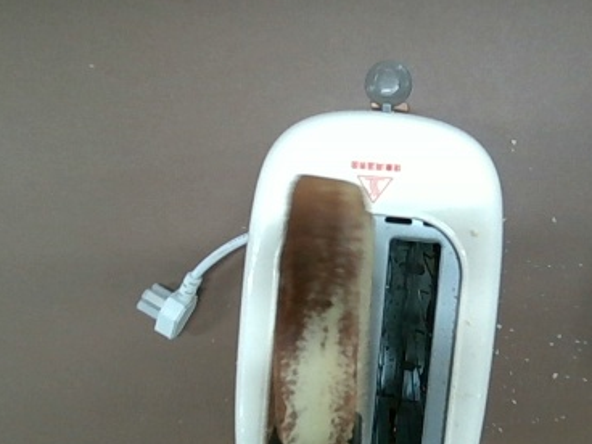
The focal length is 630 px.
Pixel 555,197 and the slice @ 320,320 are 358 mm apart.
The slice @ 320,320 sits 137 mm from the camera.
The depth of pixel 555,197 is 441 mm.
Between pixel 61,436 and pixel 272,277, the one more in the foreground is pixel 272,277.
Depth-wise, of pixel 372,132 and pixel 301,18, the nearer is pixel 372,132.
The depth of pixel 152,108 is 479 mm.
